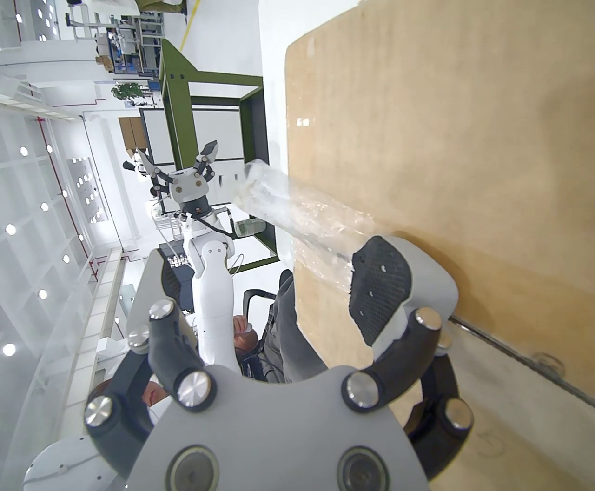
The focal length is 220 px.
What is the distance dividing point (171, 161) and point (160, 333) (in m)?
1.685

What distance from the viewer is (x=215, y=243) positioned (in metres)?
0.461

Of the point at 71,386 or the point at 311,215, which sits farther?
the point at 71,386

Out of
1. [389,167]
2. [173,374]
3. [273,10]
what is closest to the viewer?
[173,374]

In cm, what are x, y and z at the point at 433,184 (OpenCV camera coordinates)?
(5.2, -1.8, 7.6)

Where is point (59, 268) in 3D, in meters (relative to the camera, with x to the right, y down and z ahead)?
(-5.453, 0.780, 4.935)

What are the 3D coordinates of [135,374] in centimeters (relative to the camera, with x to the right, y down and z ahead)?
(-5.0, 4.6, 7.0)

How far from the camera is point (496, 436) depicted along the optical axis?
7.4 centimetres

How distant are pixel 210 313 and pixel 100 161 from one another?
6691mm

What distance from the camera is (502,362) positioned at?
69 millimetres

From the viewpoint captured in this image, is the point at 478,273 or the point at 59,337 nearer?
the point at 478,273

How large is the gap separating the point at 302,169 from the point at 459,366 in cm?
12.9

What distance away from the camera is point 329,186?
0.125 m

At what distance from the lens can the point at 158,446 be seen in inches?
1.78

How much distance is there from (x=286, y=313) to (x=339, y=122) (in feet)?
1.941

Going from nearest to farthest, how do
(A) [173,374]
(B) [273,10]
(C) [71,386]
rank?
(A) [173,374], (B) [273,10], (C) [71,386]

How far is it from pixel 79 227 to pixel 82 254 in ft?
2.453

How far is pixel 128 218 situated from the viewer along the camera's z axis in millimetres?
5661

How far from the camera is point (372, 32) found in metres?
0.079

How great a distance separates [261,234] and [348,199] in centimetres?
102.1

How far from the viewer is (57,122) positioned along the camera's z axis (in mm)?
4745

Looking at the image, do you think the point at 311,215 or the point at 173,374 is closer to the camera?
the point at 173,374

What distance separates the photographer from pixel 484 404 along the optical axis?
7.7 cm
